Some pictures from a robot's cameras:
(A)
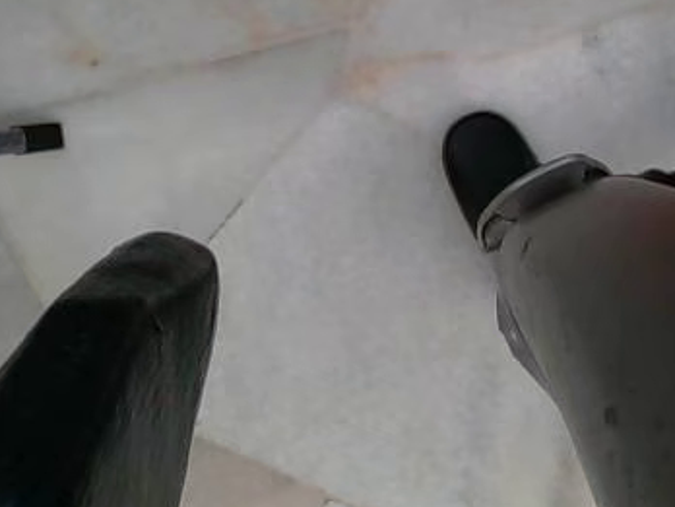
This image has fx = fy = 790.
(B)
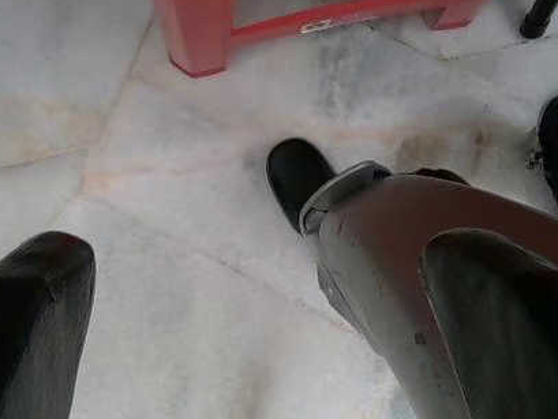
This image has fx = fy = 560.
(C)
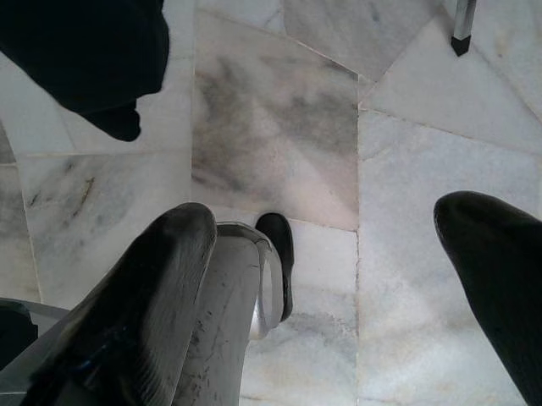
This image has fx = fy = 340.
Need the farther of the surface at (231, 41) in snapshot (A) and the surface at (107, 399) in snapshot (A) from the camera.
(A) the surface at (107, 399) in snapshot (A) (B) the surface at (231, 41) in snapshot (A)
(B)
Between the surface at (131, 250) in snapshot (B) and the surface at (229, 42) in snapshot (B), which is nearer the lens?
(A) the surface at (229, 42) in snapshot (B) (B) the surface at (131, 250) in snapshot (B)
(A)
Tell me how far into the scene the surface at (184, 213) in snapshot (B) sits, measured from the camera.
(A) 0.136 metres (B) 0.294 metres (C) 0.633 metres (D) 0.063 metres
(C)
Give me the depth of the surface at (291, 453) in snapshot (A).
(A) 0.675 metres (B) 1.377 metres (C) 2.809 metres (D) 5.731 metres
(A)
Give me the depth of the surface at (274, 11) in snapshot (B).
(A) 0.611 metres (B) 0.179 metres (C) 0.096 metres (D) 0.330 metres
(A)
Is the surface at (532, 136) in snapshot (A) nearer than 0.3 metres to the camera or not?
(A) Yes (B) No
(B)
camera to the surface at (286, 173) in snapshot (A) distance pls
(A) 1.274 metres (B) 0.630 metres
(B)
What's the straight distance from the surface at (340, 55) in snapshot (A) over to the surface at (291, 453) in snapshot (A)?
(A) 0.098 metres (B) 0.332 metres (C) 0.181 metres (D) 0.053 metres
(B)
